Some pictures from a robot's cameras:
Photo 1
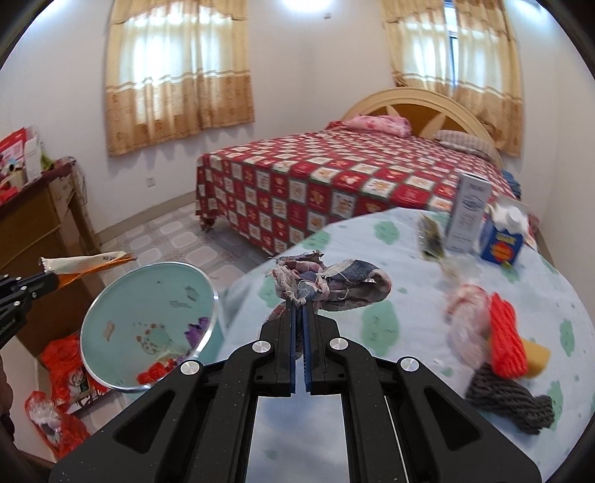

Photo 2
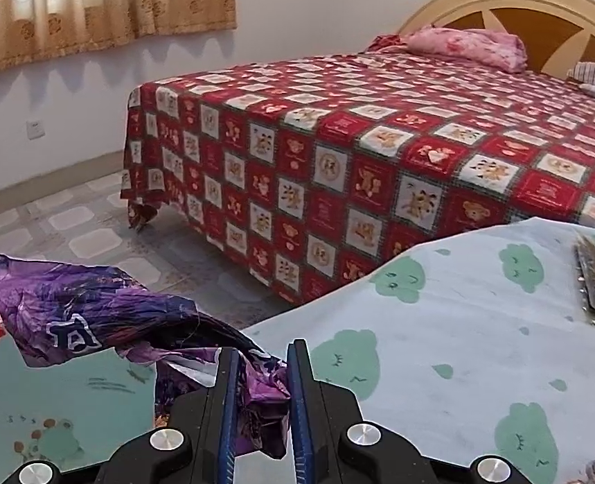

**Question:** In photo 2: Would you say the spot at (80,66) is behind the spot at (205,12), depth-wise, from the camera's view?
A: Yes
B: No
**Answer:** B: No

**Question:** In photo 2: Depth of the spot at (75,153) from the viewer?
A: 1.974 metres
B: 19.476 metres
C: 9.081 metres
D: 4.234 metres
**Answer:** A: 1.974 metres

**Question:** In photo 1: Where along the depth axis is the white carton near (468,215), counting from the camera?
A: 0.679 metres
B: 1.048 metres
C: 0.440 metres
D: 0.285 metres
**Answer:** D: 0.285 metres

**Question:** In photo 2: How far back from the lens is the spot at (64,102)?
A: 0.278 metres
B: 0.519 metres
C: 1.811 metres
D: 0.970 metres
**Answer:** C: 1.811 metres

